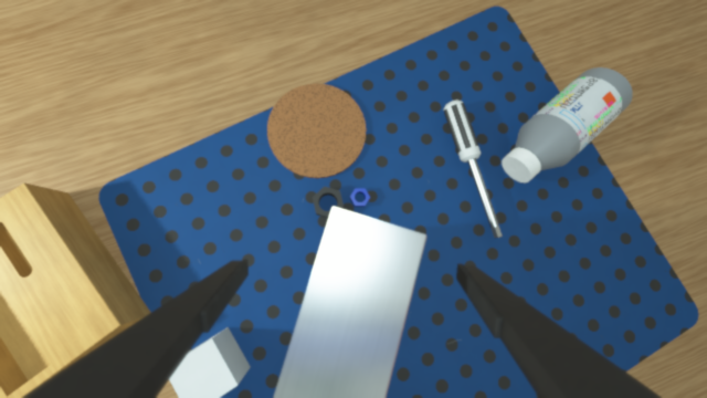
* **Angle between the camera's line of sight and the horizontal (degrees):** 80 deg
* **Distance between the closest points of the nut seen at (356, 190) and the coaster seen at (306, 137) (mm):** 21 millimeters
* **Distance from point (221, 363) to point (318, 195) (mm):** 151 millimeters
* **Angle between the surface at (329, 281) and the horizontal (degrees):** 0 deg
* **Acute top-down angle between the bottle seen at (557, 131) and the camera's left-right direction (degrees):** 40 deg
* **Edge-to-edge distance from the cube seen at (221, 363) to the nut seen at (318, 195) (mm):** 124 millimeters
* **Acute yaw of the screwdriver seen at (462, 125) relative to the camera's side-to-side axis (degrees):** 74 deg
